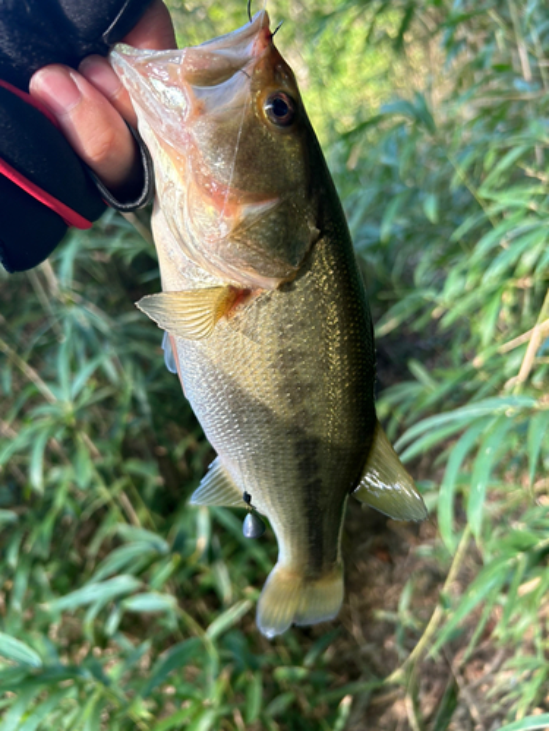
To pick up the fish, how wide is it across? 9.7 centimetres
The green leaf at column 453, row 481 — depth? 45.1 centimetres
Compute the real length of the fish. 28.8 centimetres
